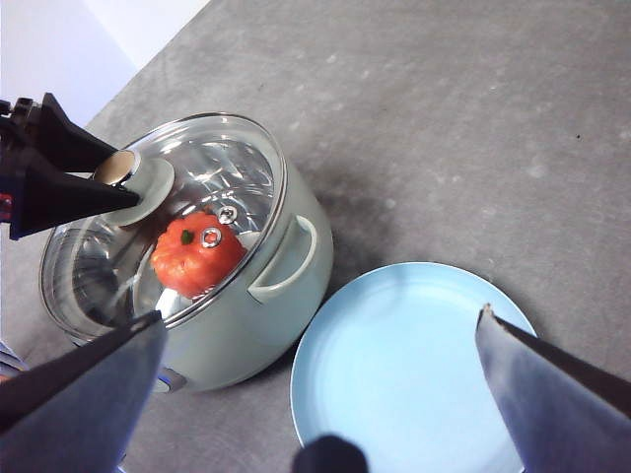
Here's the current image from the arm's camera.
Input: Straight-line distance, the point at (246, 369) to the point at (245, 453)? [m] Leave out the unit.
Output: 0.074
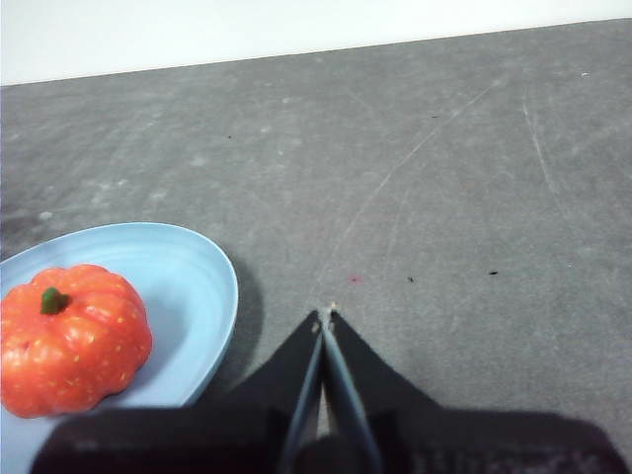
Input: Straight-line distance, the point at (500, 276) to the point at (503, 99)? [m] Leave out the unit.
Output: 0.281
